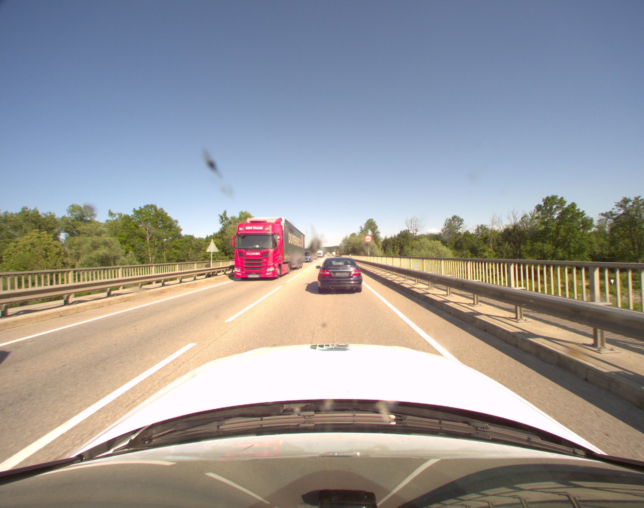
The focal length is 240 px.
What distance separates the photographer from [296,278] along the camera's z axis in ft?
49.5

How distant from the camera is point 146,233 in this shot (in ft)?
203

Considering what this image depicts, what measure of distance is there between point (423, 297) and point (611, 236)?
10158cm

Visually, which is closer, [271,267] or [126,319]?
[126,319]

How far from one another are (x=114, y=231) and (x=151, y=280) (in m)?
72.3

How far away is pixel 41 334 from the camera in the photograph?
15.8ft

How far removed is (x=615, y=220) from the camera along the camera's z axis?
67.1 metres

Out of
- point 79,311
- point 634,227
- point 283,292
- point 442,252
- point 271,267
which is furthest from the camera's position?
point 634,227

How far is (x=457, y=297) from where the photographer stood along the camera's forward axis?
269 inches

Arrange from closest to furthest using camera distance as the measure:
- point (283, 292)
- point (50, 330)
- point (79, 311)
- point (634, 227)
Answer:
1. point (50, 330)
2. point (79, 311)
3. point (283, 292)
4. point (634, 227)

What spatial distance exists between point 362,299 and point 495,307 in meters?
3.60

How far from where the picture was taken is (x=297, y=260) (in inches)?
912

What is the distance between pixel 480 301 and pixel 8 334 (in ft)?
34.6

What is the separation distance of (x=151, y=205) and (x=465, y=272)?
270 feet

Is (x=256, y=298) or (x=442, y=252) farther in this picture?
(x=442, y=252)

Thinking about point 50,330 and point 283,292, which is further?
point 283,292

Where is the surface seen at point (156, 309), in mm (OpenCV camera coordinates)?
(-4931, 1647, 7009)

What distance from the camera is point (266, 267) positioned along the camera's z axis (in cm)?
1425

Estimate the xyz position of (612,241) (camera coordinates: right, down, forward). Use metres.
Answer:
(80.58, -3.00, 67.92)

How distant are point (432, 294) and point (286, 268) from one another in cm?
1197

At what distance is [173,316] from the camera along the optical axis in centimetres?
603

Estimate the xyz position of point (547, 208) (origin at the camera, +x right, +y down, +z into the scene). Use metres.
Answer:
(52.52, -10.26, 57.25)

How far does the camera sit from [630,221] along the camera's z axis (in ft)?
207
